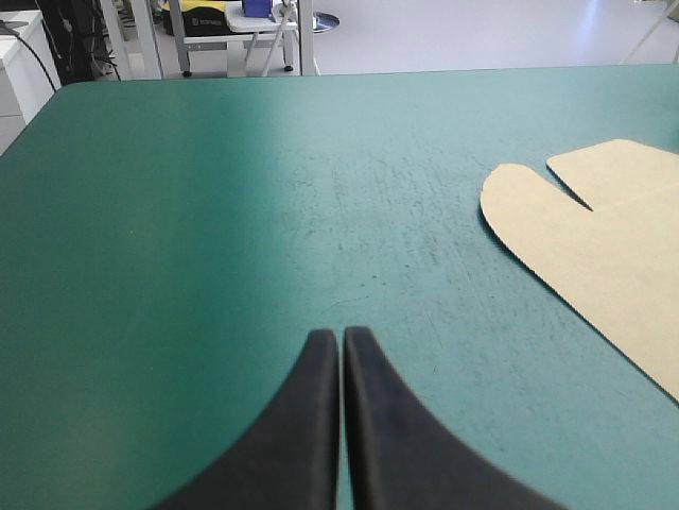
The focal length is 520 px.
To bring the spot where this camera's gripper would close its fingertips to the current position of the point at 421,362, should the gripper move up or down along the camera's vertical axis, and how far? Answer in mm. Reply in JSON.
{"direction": "down", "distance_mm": 56}

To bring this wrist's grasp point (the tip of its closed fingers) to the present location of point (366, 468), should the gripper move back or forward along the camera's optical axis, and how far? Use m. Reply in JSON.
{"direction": "back", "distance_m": 0.052}

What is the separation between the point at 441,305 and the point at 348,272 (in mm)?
76

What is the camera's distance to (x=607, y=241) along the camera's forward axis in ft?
1.453

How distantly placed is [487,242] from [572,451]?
18.4 cm

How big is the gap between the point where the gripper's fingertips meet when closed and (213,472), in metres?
0.056

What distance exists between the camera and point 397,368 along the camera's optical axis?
1.112 ft

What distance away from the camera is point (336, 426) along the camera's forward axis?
0.097 m

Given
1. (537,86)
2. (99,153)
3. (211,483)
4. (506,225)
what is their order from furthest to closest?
1. (537,86)
2. (99,153)
3. (506,225)
4. (211,483)

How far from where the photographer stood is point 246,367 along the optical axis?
1.116ft

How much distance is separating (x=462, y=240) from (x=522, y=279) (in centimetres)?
6.1

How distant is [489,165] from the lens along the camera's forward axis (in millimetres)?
542

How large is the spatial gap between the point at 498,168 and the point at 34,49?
60.79 inches

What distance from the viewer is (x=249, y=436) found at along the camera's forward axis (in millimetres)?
76

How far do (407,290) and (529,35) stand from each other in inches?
128.35

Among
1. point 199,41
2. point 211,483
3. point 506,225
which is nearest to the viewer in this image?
point 211,483

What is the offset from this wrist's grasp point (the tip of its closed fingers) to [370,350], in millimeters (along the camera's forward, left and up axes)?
(-16, -5, 7)

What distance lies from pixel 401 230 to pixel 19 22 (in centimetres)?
157.8

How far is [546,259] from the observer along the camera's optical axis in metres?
0.424

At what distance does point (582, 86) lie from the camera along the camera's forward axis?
703 millimetres

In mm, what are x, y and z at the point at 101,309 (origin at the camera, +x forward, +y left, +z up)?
(381, 168, -58)

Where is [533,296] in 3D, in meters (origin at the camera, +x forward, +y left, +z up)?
(0.391, -0.147, -0.050)

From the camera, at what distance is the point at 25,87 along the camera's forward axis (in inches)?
57.65

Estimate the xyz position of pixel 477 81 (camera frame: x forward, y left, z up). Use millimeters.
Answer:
(719, -195, 202)

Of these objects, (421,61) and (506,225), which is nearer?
(506,225)

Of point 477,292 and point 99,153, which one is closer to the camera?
point 477,292

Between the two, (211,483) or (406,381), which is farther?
(406,381)
